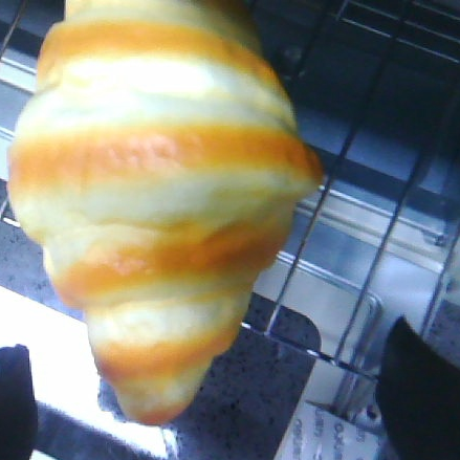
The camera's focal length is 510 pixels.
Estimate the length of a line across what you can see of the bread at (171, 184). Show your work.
Physical size ≈ 7.4 cm
Edges: (41, 247), (297, 124)
Size in the image = √((297 − 41)² + (247 − 124)²) = 284 px
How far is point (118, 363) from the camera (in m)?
0.131
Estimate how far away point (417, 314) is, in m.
0.197
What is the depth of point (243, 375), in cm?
22.3
